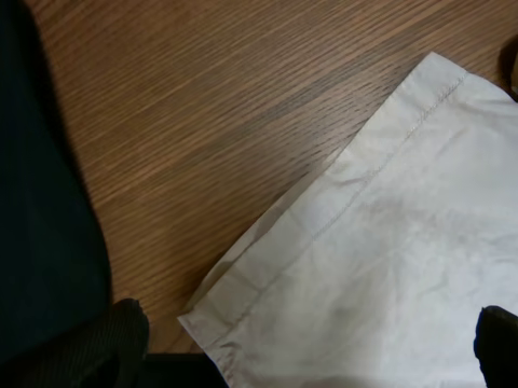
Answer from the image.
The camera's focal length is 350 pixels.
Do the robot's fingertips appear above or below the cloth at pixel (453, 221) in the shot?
below
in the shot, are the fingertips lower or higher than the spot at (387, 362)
higher
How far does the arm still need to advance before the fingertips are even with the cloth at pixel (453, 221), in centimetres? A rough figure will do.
14cm
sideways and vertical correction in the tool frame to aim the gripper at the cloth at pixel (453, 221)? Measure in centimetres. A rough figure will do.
right by 10cm, then down by 5cm
